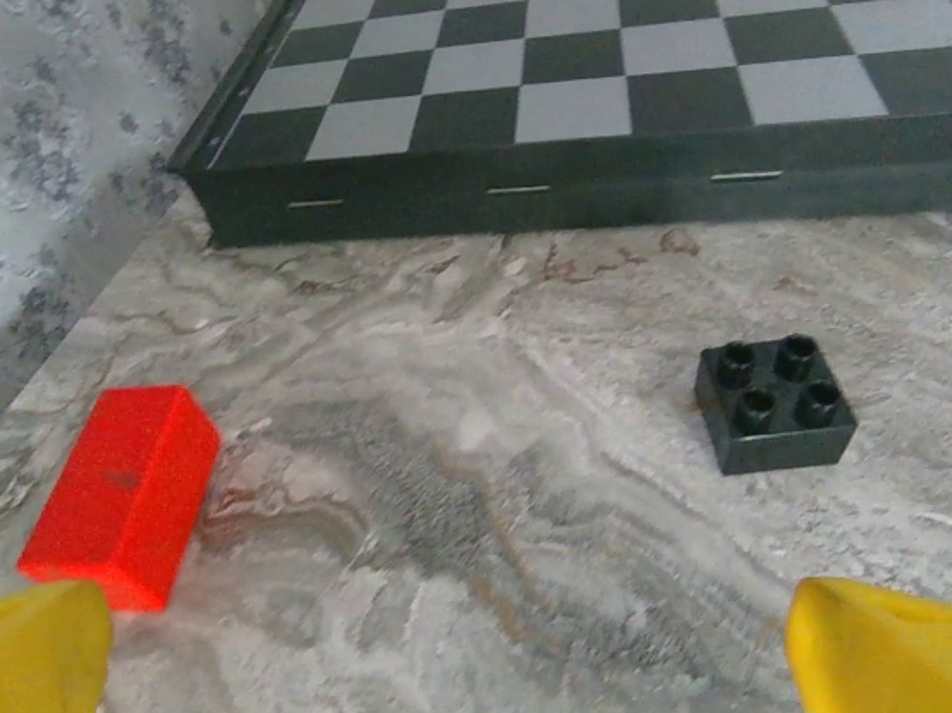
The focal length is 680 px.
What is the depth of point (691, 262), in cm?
24.2
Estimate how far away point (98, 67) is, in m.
0.351
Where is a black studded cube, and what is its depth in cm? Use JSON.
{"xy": [774, 404], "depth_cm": 17.2}
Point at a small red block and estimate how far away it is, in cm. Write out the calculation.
Location: (126, 495)
Opposite edges: (64, 467), (198, 516)
Size in pixels = sqrt((198 - 64)^2 + (516 - 467)^2) = 143 px
Physical size ≈ 4.0 cm
Depth = focal length * physical size / size in pixels = 680 * 4.0 / 143 = 19.0 cm
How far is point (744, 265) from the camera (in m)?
0.236
